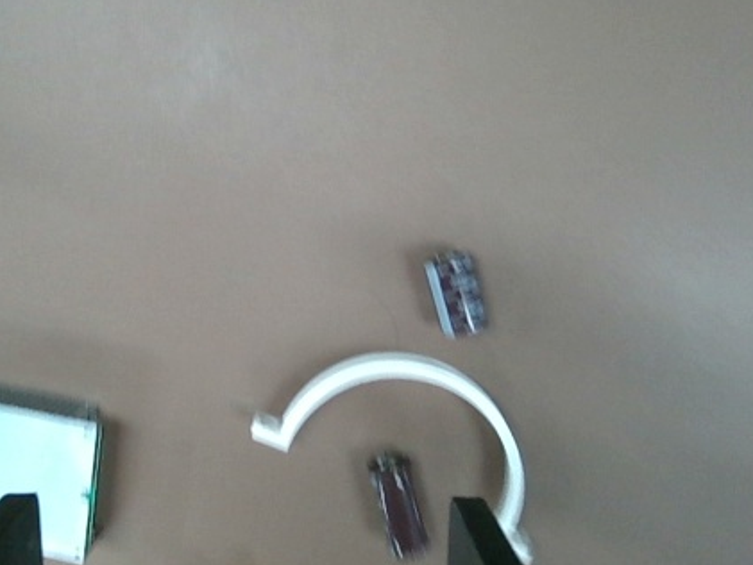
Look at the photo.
What's the fingertip-to-target distance if the target is the white curved clip seen at [276, 433], in inches?
Answer: 11.6 inches
Is the dark brown cylindrical electrolytic capacitor seen at [392, 480] positioned to the left or right of the gripper in this frame?
Answer: Right
With 17 inches more along my pointing direction, would I still be short of the dark brown cylindrical electrolytic capacitor seen at [392, 480]? Reply YES or NO.
Answer: NO
